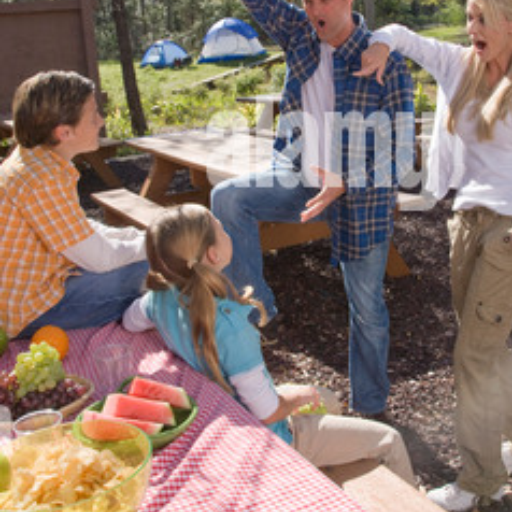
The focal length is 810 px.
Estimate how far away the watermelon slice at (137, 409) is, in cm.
165.3
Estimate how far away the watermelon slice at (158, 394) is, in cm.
174.1
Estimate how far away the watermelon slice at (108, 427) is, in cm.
148.7
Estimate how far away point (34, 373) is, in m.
1.859
